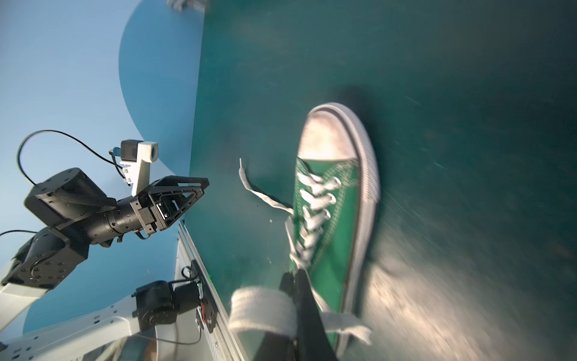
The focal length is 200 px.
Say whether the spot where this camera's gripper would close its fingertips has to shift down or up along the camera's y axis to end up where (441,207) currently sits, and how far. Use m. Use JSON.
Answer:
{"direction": "up", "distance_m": 0.020}

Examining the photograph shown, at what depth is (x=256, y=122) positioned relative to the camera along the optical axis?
374 mm

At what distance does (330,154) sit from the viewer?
19.6 cm

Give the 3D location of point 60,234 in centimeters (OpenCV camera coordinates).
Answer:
(-34.2, 9.7, 30.4)

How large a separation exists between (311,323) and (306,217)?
0.142 metres

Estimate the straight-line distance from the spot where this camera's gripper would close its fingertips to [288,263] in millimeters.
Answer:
220

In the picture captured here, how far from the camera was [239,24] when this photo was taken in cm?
43.8

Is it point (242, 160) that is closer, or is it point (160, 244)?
point (242, 160)

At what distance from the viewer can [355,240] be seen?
19.0 cm

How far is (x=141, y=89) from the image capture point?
0.618 m

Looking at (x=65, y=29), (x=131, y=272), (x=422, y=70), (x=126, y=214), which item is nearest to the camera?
(x=422, y=70)

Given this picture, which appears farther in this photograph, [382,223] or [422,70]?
[382,223]

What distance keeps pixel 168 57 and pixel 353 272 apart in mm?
741

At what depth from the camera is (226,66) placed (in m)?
0.486

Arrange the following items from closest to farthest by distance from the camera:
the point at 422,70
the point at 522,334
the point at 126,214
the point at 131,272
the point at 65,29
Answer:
1. the point at 522,334
2. the point at 422,70
3. the point at 126,214
4. the point at 65,29
5. the point at 131,272

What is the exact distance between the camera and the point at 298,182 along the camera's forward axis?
9.00 inches

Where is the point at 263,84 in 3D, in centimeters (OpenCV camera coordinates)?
(-4.7, -13.4, 35.9)

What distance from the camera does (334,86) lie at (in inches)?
9.51

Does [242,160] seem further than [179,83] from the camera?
No

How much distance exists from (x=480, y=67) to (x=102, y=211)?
493 mm

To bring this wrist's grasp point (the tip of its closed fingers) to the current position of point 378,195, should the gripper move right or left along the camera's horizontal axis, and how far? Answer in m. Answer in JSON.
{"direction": "right", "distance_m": 0.085}

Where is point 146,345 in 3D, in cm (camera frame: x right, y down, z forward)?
(-50.8, 59.7, 72.3)

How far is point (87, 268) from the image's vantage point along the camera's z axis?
0.663 m

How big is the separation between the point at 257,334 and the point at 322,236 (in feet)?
0.877

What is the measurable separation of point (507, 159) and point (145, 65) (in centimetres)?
79.8

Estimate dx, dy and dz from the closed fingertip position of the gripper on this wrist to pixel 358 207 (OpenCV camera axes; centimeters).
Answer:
(6.4, -1.5, 9.3)
